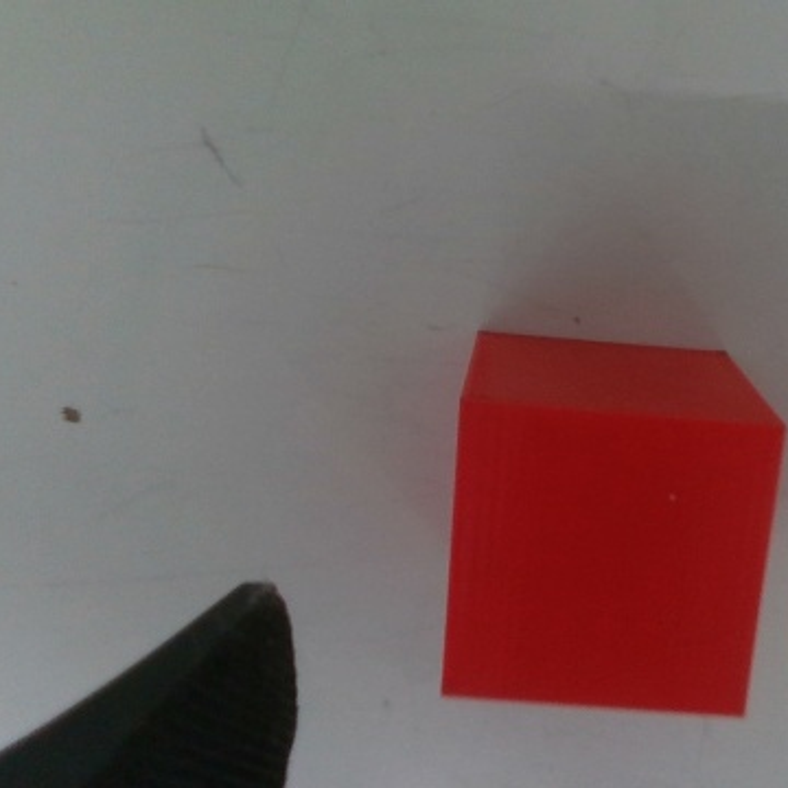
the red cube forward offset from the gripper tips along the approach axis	3 cm
